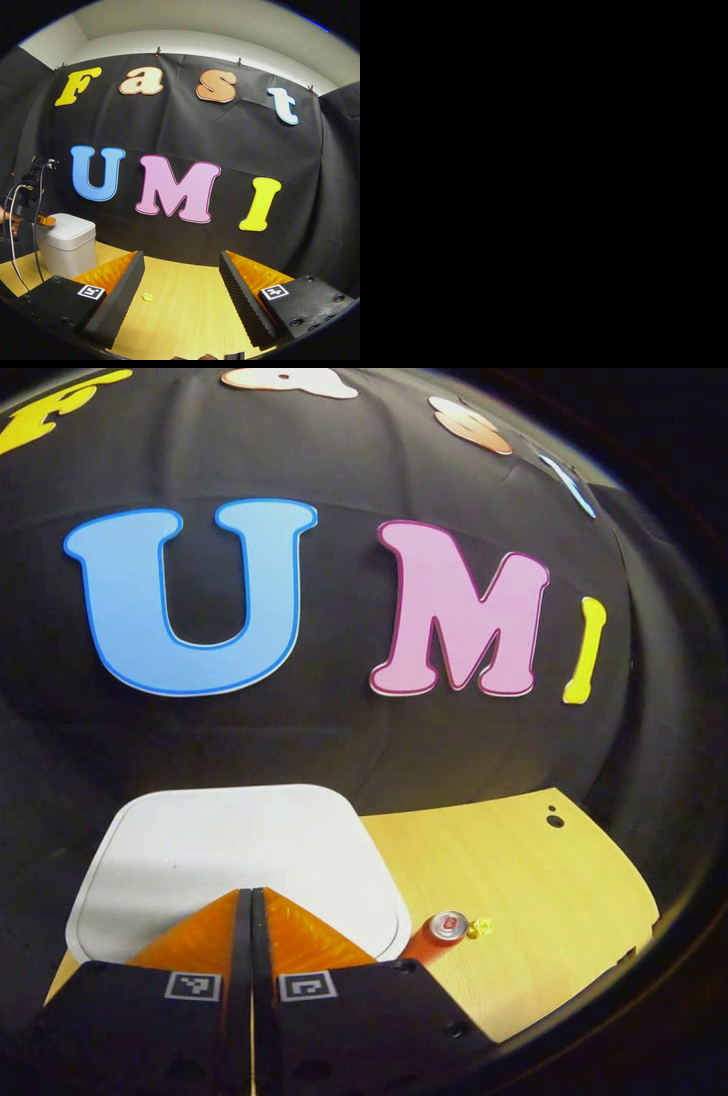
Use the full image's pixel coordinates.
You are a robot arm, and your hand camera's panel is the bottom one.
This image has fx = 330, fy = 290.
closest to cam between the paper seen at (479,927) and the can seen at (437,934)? the can
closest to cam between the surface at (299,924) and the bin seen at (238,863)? the surface at (299,924)
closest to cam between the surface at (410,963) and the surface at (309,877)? the surface at (410,963)
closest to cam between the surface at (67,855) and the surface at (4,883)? the surface at (4,883)
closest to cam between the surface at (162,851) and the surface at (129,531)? the surface at (162,851)
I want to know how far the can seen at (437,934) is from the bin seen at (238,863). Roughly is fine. 29 cm
